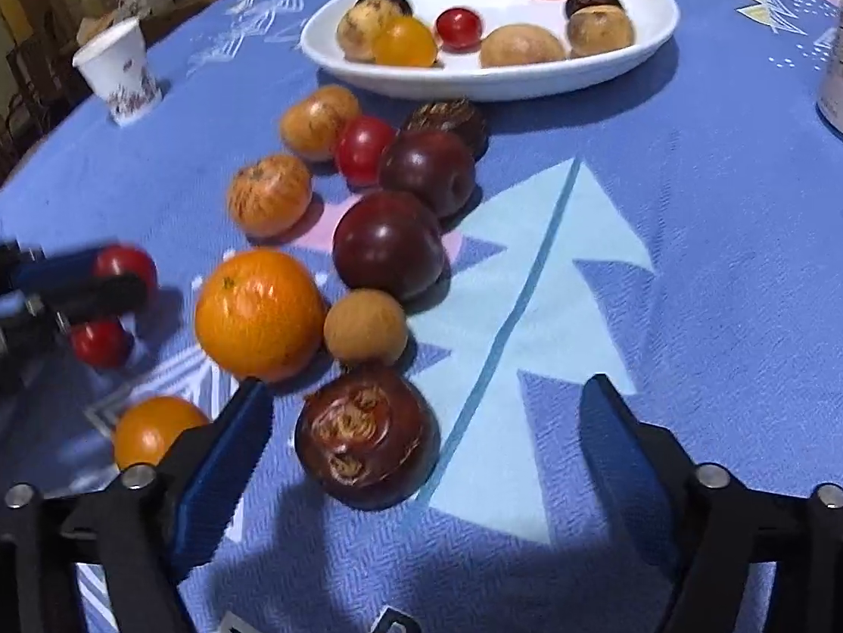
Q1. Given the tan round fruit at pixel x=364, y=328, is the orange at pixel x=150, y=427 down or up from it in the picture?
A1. down

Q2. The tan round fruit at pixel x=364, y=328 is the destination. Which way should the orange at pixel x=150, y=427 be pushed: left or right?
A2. right

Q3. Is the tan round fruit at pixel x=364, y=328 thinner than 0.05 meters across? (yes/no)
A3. yes

